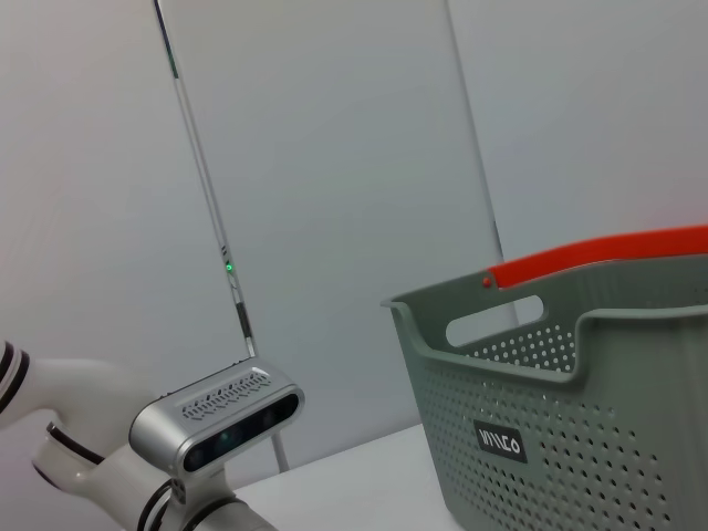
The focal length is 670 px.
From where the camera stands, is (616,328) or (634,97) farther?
(634,97)

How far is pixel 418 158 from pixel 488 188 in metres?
0.10

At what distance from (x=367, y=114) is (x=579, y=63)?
0.856 feet

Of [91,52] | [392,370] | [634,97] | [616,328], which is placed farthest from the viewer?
[392,370]

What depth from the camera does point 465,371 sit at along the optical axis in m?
0.46

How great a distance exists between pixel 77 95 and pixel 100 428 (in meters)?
0.44

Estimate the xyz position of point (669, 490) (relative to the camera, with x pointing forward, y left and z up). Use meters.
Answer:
(0.325, -0.148, -0.107)

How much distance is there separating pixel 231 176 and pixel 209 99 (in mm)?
93

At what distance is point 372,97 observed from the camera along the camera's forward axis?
844 mm

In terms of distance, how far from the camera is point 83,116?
0.75 m

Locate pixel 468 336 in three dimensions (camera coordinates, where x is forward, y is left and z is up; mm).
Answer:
(896, -144, -92)

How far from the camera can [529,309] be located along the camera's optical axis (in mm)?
896

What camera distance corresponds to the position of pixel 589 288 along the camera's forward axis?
664mm

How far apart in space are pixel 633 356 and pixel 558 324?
35.5 cm

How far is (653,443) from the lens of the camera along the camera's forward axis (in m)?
0.33

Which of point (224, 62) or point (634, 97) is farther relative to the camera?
point (224, 62)

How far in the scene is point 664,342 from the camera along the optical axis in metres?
0.30

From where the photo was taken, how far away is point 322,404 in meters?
0.83

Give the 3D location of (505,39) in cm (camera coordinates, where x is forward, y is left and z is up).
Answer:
(78.9, -16.9, 26.8)

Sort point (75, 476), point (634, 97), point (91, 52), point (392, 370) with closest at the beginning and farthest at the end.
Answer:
1. point (75, 476)
2. point (634, 97)
3. point (91, 52)
4. point (392, 370)

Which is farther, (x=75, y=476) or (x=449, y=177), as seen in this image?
(x=449, y=177)

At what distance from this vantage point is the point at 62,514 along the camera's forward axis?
29.71 inches

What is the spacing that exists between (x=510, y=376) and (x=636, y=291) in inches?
11.26
